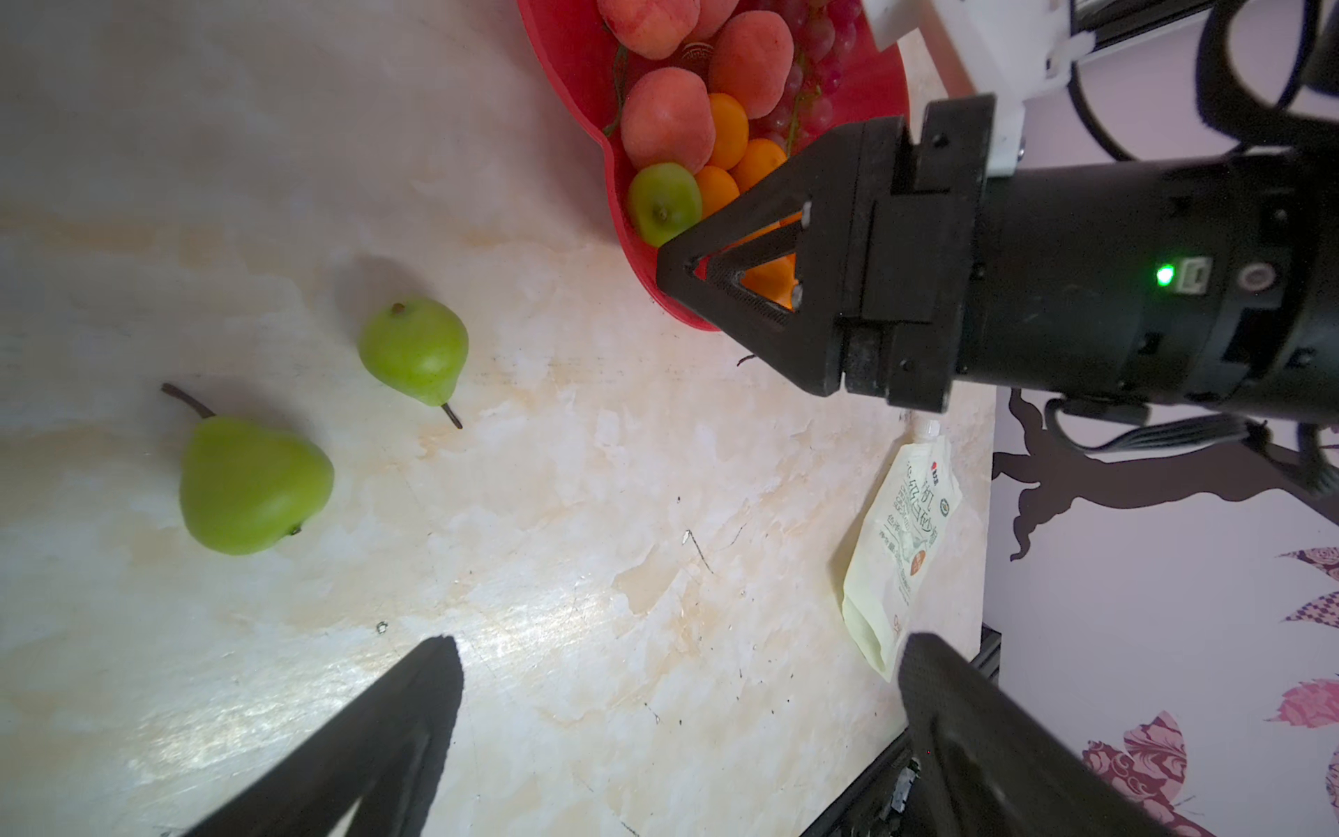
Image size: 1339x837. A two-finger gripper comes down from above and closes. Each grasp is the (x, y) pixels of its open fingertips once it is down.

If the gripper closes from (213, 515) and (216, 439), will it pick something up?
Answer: No

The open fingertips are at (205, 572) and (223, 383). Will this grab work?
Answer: Yes

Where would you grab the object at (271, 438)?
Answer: [[123, 467], [371, 472]]

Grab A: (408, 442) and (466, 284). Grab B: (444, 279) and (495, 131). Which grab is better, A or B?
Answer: A

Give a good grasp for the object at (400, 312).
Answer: [[400, 267], [427, 440]]

